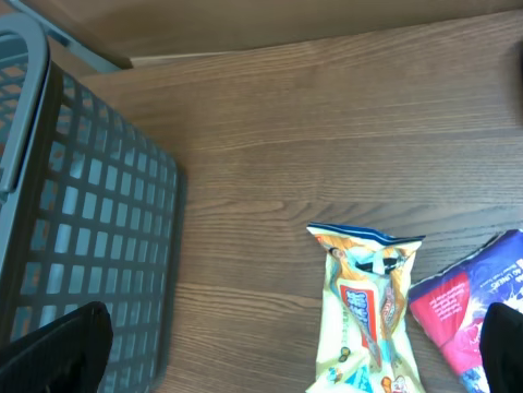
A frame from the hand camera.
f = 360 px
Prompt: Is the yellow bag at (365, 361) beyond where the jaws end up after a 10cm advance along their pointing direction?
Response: Yes.

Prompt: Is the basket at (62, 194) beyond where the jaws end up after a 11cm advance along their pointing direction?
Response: Yes.

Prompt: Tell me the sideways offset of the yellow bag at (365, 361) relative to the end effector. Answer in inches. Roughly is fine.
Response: Right 3in.

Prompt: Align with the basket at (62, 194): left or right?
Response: Left.

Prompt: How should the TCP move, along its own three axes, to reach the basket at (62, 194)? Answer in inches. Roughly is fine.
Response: Left 8in / down 3in / forward 9in.

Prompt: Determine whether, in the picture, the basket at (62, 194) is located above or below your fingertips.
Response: Above.

